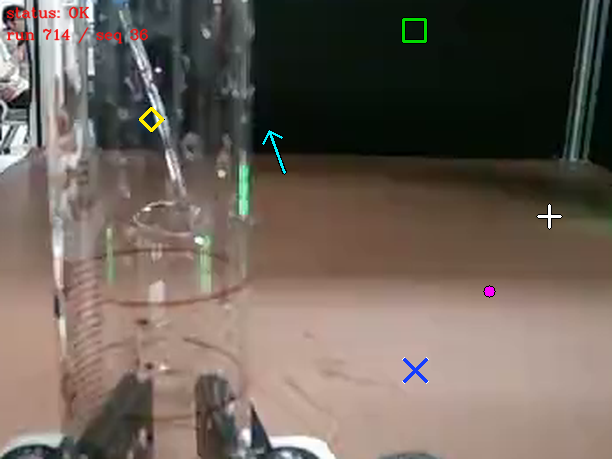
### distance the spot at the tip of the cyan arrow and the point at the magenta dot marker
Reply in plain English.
Somewhere around 0.82 meters.

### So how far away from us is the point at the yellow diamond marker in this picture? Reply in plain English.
About 0.10 meters from the camera.

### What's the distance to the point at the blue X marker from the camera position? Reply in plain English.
I'd estimate 0.55 meters.

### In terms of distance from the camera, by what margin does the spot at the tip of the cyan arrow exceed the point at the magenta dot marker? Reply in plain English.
It's 0.73 meters deeper.

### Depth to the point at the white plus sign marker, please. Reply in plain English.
Somewhere near 1.04 meters.

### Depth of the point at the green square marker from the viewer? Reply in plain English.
The point at the green square marker sits about 1.45 meters away.

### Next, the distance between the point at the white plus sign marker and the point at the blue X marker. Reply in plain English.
I'd say 0.57 meters.

